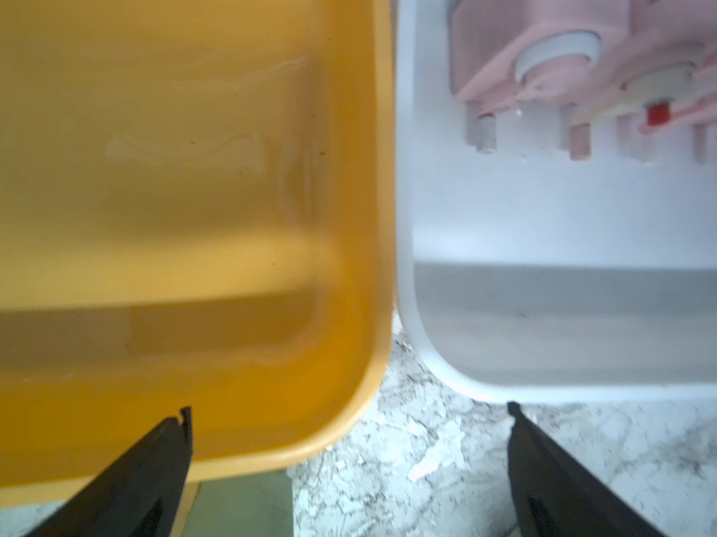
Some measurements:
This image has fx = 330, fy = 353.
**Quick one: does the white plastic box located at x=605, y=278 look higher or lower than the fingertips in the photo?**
Higher.

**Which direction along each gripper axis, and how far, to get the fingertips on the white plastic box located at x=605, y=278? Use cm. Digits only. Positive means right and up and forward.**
[+18.3, -3.5, +13.3]

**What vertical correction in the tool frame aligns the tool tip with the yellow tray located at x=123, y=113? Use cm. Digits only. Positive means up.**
+6.7

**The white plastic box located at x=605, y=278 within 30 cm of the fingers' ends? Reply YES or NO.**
YES.

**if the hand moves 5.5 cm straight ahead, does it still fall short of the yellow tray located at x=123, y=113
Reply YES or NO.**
YES.

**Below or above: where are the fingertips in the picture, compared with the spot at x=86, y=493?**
Above.

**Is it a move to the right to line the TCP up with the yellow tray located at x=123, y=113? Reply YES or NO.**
NO.

